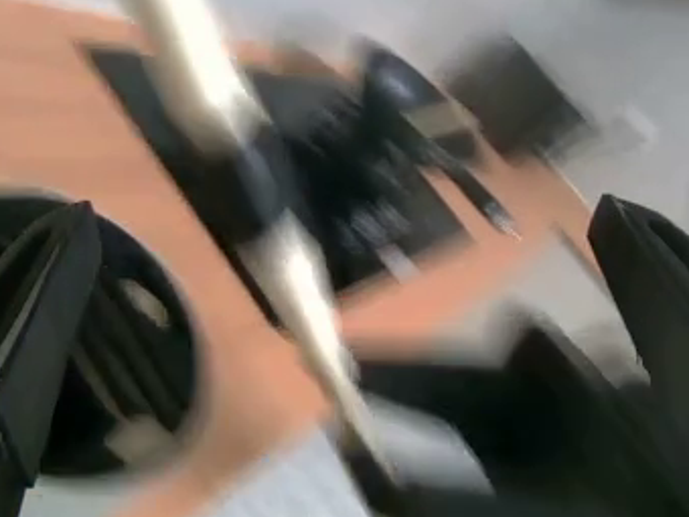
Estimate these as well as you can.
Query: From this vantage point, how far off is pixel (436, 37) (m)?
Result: ~1.54 m
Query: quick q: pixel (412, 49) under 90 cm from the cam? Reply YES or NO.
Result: NO
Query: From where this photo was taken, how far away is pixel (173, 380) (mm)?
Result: ~283 mm
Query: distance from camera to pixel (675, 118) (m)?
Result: ~1.91 m
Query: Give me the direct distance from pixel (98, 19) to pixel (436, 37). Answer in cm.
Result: ~89 cm
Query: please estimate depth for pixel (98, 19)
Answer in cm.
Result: ~86 cm
